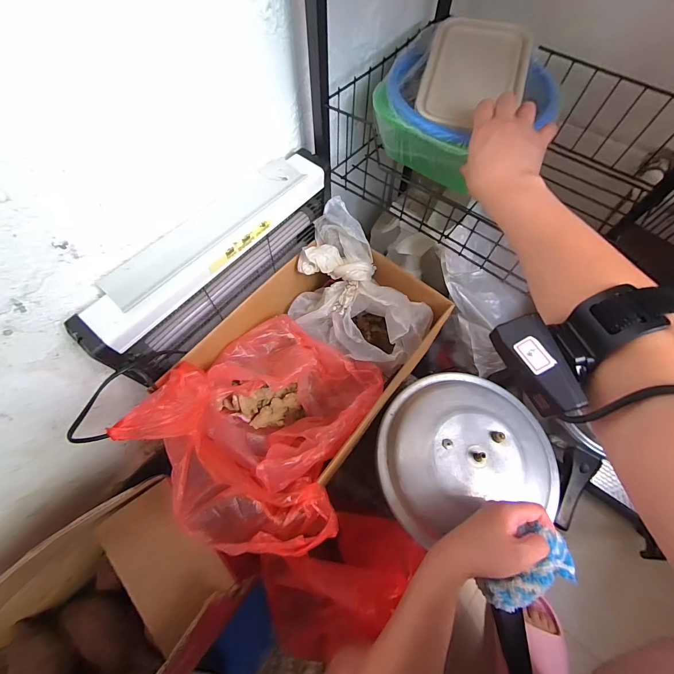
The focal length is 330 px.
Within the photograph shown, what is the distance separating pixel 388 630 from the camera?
294 mm

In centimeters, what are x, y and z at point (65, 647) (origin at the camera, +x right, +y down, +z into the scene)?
(-36.3, 41.6, 43.6)

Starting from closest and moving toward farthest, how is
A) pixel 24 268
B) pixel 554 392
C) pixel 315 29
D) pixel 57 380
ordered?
pixel 554 392, pixel 24 268, pixel 315 29, pixel 57 380

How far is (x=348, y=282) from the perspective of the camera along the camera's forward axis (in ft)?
1.618

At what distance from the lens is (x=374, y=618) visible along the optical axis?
352mm

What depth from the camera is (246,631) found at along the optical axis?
54.3 cm

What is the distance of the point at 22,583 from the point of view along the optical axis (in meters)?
0.406

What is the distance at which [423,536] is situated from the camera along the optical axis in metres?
0.402

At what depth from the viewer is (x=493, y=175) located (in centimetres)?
31.2

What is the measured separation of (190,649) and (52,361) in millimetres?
339

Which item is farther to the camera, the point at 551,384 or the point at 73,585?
the point at 73,585

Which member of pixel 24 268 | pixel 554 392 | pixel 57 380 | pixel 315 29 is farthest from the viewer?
pixel 57 380

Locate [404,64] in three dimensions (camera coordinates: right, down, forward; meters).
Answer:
(0.088, -0.357, 0.427)

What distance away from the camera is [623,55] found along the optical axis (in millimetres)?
485

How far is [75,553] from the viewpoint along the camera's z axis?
45.7cm

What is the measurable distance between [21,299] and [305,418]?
0.331 metres

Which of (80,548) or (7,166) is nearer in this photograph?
(7,166)

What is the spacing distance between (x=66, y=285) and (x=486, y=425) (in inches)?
20.21

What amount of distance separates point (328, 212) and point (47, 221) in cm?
31.6

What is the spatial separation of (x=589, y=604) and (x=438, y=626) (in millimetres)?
479

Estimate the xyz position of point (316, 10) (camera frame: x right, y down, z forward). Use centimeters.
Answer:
(-1.9, -30.2, 30.2)

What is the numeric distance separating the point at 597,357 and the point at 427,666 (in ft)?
0.950
